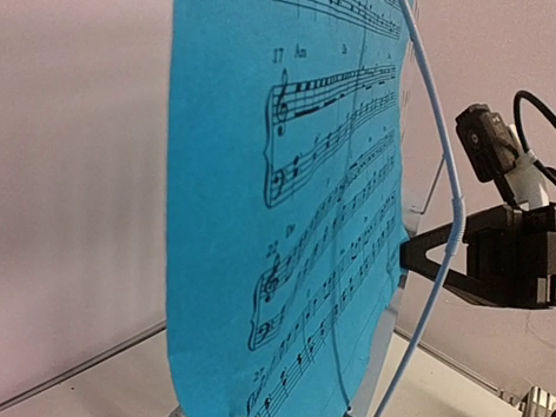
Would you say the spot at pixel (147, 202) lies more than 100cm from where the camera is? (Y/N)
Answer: N.
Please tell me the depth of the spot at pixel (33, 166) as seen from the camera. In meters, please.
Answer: 0.421m from the camera.
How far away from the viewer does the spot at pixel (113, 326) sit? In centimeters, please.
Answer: I'd say 64.8cm.
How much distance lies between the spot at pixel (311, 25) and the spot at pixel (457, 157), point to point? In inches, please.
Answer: About 29.8in.
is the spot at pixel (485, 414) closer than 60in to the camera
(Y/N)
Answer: Y.
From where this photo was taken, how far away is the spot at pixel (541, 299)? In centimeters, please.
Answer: 20.8cm or so.
